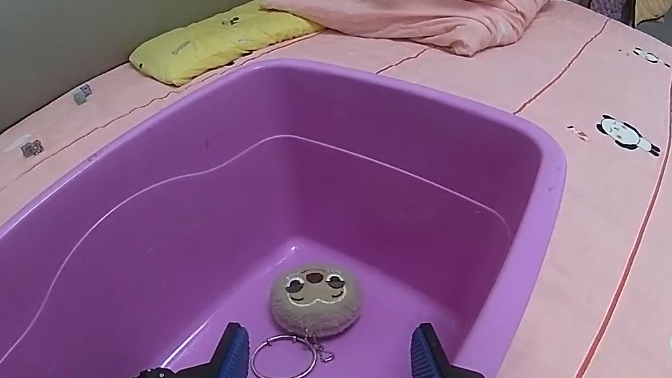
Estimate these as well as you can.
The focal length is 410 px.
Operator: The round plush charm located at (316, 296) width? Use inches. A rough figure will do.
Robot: 3 inches
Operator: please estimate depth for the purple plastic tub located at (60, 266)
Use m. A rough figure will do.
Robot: 0.23 meters
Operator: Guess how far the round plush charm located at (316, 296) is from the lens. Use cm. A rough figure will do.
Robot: 33 centimeters
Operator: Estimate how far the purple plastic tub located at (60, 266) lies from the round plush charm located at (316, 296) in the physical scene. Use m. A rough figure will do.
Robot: 0.20 meters
